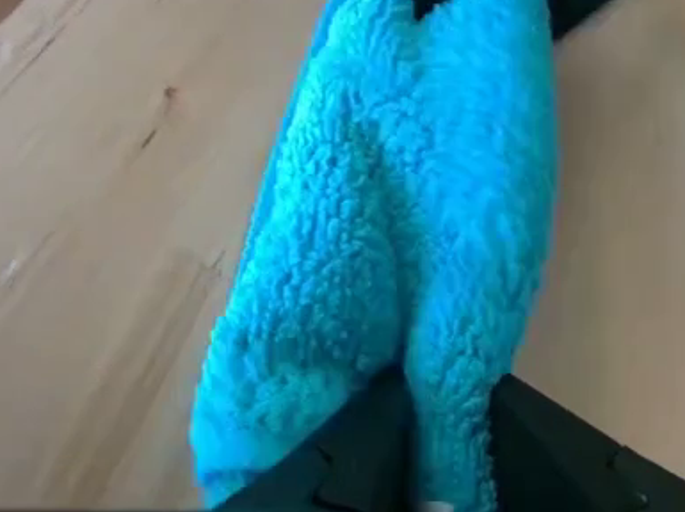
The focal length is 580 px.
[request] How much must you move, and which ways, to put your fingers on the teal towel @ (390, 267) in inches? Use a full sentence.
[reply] Seen from the gripper's frame, the fingertips reach the teal towel by moving 0.5 inches left, 1.1 inches up and 0.1 inches back.
